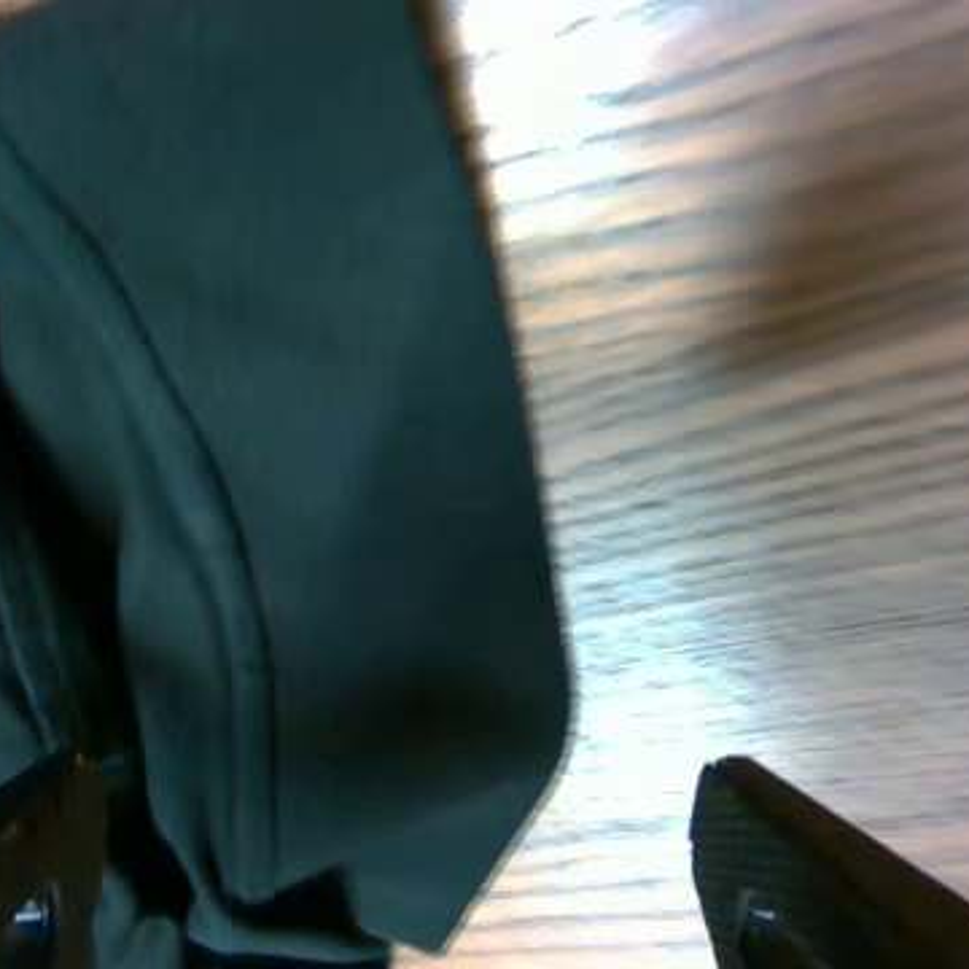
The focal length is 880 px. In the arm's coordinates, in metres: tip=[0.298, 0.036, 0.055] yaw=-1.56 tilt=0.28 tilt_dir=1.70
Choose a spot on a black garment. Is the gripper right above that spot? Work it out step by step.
Black garment: pixel (90, 501)
Spot straight below the gripper: (496, 535)
Offset right in the image: about -0.064 m
Offset up in the image: about 0.007 m
Image right, in the arm's axes = (cos(yaw), sin(yaw)) = (cos(-1.56), sin(-1.56)) = (0.011, -1.000)
Image up, in the arm's axes = (-sin(yaw), cos(yaw)) = (1.000, 0.011)
Move = offset right * image right + offset up * image up = -0.064 * (0.011, -1.000) + 0.007 * (1.000, 0.011) = (0.006, 0.064) m
Goal = tip + move = (0.298, 0.036) + (0.006, 0.064) = (0.304, 0.100) m
Length of the move = sqrt(0.006^2 + 0.064^2) = 0.064 m
Lined up (within 0.02 m)? 0.064 >= 0.02, so no
